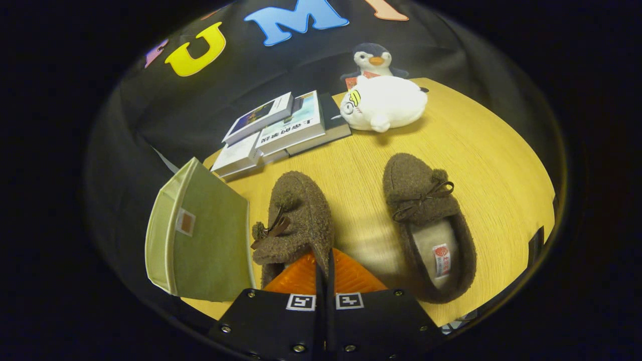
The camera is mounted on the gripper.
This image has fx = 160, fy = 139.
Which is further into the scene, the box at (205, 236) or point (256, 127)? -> Point (256, 127).
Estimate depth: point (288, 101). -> 39.9 cm.
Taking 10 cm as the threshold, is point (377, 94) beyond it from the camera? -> Yes.
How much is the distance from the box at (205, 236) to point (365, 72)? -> 51.1 cm.
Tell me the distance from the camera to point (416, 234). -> 16.7 cm.
